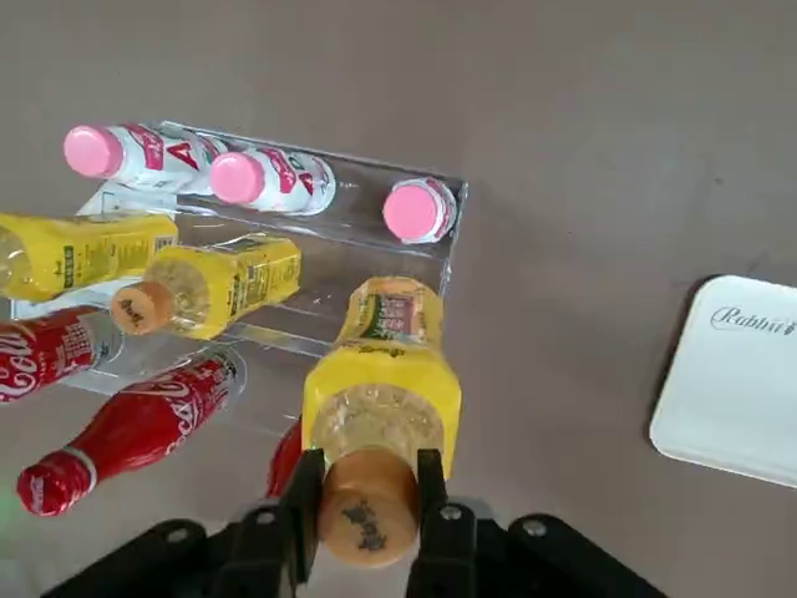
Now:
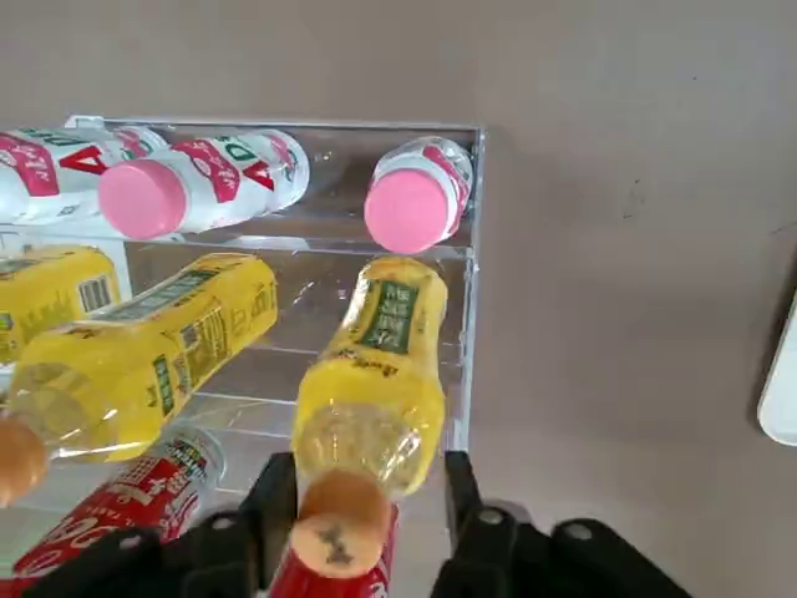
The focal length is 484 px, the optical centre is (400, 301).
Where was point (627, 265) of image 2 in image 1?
[561, 298]
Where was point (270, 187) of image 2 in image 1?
[311, 193]
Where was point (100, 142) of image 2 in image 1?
[190, 141]
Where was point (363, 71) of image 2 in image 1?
[388, 126]
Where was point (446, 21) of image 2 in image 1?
[452, 103]
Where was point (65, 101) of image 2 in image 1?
[157, 109]
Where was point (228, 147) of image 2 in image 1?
[290, 159]
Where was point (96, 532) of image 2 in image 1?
[172, 383]
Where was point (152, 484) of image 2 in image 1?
[204, 370]
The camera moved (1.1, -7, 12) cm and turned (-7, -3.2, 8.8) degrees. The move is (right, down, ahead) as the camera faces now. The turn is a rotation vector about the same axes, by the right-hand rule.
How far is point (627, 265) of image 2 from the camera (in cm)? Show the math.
Same point in image 1: (561, 298)
Lens distortion: small
With the camera's turn undone = (561, 298) rotated by (7, 3.2, -8.8) degrees = (587, 210)
Parallax in y = 210 - 265 = -55 px
Pixels from centre = 210 - 301 = -91 px
Depth = (focal length * move down - pixels from centre * move ahead) / parallax = (484 * (-7) - (-91) * 12) / (-55) = (-3388 - (-1092)) / (-55) = -2296 / (-55) = 41.7 cm
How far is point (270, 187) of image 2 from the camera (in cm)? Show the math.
Same point in image 1: (311, 193)
Lens distortion: small
With the camera's turn undone = (311, 193) rotated by (7, 3.2, -8.8) degrees = (316, 144)
Parallax in x = 316 - 270 = 46 px
Pixels from centre = 316 - 400 = -84 px
Depth = (focal length * move right - pixels from centre * move ahead) / parallax = (484 * 1.1 - (-84) * 12) / 46 = (532.4 - (-1008)) / 46 = 1540.4 / 46 = 33.5 cm
